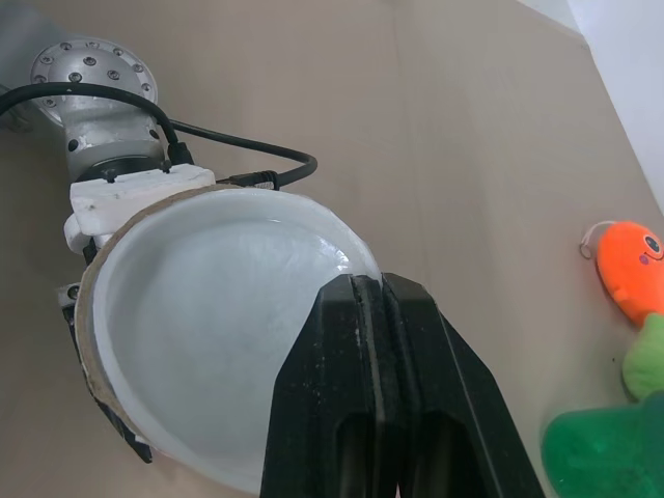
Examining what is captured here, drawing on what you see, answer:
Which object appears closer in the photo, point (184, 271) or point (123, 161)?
point (184, 271)

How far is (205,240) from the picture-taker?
0.337 ft

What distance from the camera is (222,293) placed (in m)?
0.10

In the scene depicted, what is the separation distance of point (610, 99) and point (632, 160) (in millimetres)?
118

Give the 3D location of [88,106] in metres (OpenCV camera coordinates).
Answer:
(-0.116, -0.068, 0.193)

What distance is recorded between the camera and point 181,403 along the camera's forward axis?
0.294 feet

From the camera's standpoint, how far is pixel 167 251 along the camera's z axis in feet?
0.32

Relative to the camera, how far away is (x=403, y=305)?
2.86 inches

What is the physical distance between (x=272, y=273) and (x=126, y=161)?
0.13 meters

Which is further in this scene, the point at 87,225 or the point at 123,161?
the point at 123,161

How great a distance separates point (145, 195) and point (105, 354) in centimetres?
7.6

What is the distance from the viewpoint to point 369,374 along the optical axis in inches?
2.43

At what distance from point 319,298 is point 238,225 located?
36mm

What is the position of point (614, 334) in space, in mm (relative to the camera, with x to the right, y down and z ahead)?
(270, 82, 391)

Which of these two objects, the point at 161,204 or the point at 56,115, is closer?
the point at 161,204

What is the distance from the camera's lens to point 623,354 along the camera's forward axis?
38.5 cm

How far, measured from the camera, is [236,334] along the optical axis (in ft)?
0.33

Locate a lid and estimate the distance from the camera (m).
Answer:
(218, 332), 0.100 m
